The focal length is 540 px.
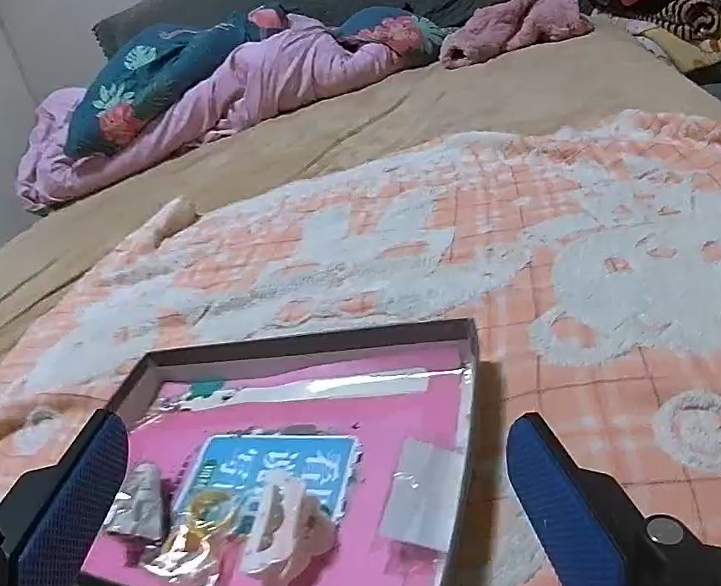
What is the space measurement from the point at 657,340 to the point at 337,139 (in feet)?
2.78

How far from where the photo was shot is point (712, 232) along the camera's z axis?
400 mm

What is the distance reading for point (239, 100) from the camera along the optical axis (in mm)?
1494

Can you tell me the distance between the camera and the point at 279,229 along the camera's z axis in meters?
0.73

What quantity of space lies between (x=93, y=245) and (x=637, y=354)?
1055 mm

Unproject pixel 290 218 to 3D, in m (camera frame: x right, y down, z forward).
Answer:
(-0.099, -0.105, 0.744)

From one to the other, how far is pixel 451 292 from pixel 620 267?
0.15 meters

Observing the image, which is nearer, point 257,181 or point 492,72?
point 257,181

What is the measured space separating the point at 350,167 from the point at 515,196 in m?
0.36

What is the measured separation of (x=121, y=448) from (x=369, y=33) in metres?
1.55

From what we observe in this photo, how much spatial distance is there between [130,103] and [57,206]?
0.48 meters

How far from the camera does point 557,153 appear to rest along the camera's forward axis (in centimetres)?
64.2

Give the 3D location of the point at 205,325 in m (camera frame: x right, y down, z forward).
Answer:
(-0.166, 0.035, 0.554)

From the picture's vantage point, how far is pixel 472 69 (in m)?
1.23

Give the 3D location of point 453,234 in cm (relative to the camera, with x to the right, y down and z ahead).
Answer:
(10.0, -6.2, 56.2)

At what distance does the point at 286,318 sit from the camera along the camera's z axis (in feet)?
1.69

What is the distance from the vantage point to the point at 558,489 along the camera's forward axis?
0.10m

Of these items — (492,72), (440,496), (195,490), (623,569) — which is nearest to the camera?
(623,569)

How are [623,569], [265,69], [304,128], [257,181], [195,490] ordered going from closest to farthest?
[623,569]
[195,490]
[257,181]
[304,128]
[265,69]

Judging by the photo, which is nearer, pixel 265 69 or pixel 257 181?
pixel 257 181

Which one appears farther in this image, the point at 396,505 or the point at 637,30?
the point at 637,30

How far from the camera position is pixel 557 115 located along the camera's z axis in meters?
0.77

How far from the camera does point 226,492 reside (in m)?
0.33
